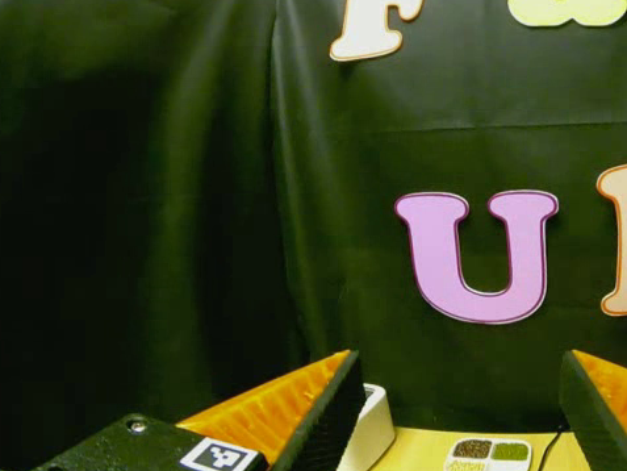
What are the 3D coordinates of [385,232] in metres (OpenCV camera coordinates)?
(0.144, -0.007, 0.832)

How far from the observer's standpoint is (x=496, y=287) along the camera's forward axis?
2.358 ft

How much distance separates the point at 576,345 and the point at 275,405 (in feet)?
2.397

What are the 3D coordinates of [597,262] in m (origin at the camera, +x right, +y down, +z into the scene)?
(0.475, 0.071, 0.599)

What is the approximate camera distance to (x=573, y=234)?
61.5 centimetres

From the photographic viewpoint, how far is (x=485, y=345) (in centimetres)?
75.1

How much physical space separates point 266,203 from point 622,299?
74.8 centimetres

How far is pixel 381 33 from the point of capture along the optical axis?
30.63 inches

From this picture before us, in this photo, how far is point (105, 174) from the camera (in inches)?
22.35

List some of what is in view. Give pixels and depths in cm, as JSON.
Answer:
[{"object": "white box", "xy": [368, 432], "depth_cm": 69.9}, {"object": "small white divided dish", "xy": [488, 461], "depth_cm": 63.3}]

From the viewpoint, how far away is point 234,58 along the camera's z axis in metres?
0.818

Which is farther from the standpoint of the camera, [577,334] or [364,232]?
[364,232]

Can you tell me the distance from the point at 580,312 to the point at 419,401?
42.3 cm

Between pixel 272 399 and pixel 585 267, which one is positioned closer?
pixel 272 399

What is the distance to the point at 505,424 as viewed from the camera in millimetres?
756

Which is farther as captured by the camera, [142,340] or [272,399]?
[142,340]

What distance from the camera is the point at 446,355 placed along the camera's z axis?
2.637ft

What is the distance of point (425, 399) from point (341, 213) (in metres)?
0.495
